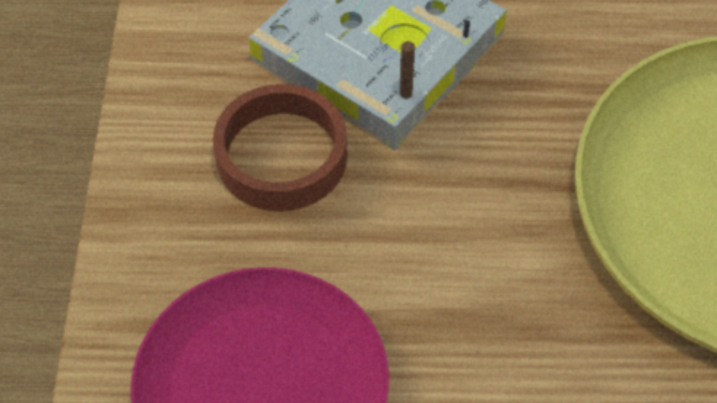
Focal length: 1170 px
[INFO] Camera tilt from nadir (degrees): 34
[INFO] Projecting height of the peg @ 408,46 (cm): 4.9
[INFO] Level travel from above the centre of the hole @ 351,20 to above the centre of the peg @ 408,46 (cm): 7.8
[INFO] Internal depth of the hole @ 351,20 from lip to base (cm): 0.9
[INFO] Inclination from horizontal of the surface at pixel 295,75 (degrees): 89
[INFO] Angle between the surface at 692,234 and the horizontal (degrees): 0
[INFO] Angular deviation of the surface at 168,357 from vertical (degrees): 67
